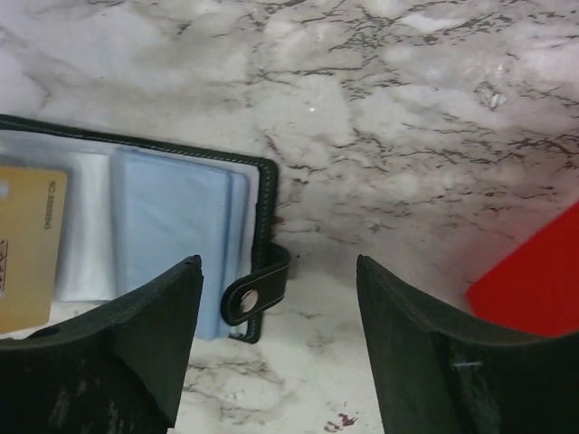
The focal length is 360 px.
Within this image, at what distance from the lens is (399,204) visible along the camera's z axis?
15.8cm

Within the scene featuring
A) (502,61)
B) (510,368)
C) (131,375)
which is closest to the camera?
(510,368)

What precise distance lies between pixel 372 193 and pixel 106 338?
0.392 feet

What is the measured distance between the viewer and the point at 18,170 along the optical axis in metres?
0.16

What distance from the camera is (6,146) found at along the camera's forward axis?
183mm

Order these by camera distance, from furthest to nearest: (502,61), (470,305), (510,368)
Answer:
(470,305) → (502,61) → (510,368)

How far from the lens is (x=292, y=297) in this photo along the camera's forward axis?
18.6cm

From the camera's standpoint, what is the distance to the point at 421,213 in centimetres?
15.7

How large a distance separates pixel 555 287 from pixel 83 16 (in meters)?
0.23

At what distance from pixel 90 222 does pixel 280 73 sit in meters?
0.13

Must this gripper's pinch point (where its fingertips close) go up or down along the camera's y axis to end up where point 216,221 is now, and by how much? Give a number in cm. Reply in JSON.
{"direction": "up", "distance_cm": 1.9}

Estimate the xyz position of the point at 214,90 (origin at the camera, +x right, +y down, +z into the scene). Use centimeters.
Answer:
(-3.5, -5.8, 16.1)

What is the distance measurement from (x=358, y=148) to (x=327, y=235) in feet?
0.14

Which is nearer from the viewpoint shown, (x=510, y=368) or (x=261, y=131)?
(x=510, y=368)

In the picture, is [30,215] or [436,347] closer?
[436,347]

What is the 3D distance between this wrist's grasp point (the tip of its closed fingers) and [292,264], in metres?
0.03

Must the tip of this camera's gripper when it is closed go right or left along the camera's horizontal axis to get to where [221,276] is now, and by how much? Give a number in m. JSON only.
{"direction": "left", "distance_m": 0.030}

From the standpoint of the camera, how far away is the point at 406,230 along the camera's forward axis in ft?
0.53

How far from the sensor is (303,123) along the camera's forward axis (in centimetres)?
15.6

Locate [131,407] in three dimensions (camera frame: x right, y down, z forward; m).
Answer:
(-0.038, 0.045, 0.084)

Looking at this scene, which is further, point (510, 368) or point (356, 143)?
point (356, 143)

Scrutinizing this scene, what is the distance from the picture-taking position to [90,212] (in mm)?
189

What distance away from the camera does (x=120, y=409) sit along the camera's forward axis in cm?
7.8

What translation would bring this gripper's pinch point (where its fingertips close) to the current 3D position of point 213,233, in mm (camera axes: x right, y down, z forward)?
(-32, -13, 23)

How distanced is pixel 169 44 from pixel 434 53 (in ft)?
0.37

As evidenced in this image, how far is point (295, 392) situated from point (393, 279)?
129 mm

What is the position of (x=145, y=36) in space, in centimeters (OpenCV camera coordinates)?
(-6.7, -8.3, 16.0)
